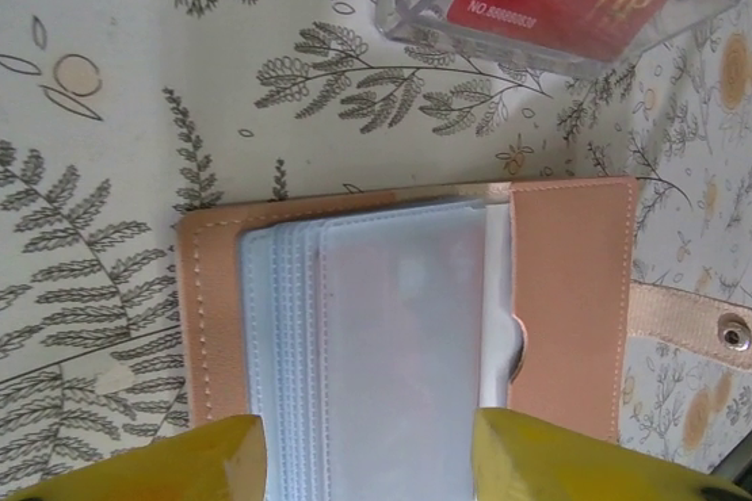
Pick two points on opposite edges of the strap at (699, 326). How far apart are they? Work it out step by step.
Real span: about 1.9 cm
Opposite edges: (694, 350), (707, 298)
Apparent span = sqrt((707 - 694)^2 + (350 - 298)^2) = 54 px
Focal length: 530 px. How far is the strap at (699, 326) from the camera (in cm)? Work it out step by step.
Distance from the camera = focal length * real span / apparent span = 530 * 1.9 / 54 = 18.6 cm
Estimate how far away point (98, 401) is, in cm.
10.3
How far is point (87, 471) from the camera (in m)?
0.071
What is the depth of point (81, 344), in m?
0.100
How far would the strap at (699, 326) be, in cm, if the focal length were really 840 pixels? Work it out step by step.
Distance from the camera = focal length * real span / apparent span = 840 * 1.9 / 54 = 29.6 cm
